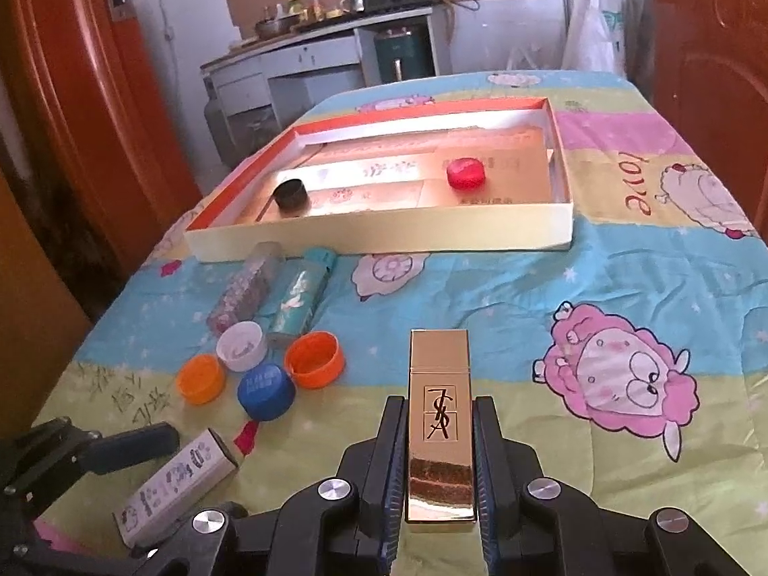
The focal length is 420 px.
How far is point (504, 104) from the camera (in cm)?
39.7
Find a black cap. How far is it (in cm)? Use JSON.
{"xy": [291, 197], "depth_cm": 33.6}
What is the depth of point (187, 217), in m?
0.376
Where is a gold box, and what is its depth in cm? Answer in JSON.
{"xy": [441, 397], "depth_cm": 11.3}
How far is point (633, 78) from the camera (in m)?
1.383
